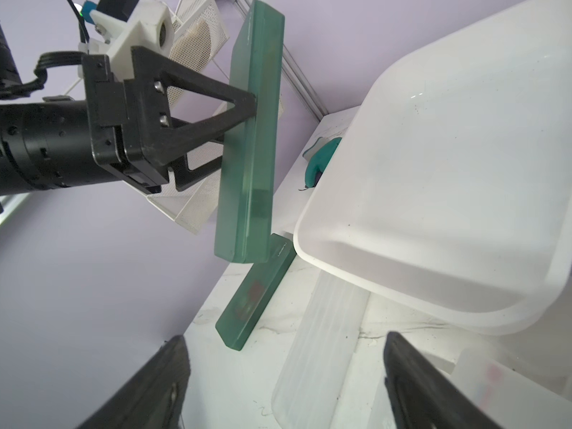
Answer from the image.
Which vertical way does the arm shift, in its camera's picture, to aim straight at the dark green pencil case located at 252,166? Answer in a sentence.
The gripper should go up.
Measured only along the gripper's pointing direction, how far away from the fingertips is the dark green pencil case located at 252,166, in centimetres? Answer in a sentence.
I'd say 10.8 cm.
How much do the fingers need to go left or right to get in line with the dark green pencil case located at 252,166, in centimetres? Tell me briefly.
Should be 2.4 cm left.
